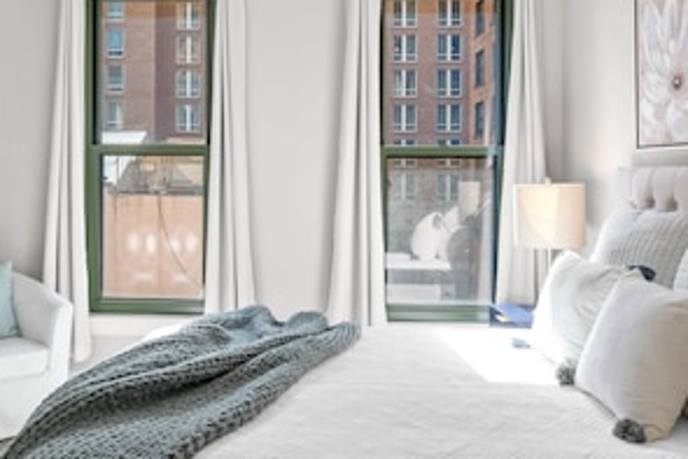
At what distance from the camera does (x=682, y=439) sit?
1.80m

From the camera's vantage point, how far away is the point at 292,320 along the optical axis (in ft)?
9.18

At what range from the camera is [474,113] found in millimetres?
3972

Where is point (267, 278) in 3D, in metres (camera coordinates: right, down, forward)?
(-0.45, 0.27, 3.88)

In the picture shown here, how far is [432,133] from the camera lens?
397 cm

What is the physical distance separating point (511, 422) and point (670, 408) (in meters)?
0.37

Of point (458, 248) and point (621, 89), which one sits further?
point (458, 248)

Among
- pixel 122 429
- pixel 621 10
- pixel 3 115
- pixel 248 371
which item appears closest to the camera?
pixel 122 429

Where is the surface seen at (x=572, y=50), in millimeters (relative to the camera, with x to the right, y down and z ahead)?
(1184, -957, 3733)

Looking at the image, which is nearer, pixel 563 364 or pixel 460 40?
pixel 563 364

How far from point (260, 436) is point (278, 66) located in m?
2.51

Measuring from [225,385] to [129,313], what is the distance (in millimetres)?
2123

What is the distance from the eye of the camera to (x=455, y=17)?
394 centimetres

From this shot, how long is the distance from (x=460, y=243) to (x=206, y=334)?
2087mm

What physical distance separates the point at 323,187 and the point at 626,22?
1.68 m

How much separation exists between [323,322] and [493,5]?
224 cm

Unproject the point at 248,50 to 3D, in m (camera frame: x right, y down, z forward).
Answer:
(-0.54, -1.01, 3.75)

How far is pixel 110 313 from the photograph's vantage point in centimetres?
390

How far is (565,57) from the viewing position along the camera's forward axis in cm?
384

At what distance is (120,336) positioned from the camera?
12.8ft

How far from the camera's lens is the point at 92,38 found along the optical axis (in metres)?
3.80

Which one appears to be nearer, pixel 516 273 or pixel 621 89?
pixel 621 89

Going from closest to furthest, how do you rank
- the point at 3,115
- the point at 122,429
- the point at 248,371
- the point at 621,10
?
1. the point at 122,429
2. the point at 248,371
3. the point at 621,10
4. the point at 3,115
